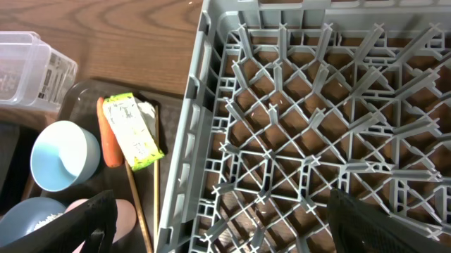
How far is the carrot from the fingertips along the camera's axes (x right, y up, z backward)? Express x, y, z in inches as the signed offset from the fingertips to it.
-7.2, -0.7, -11.2
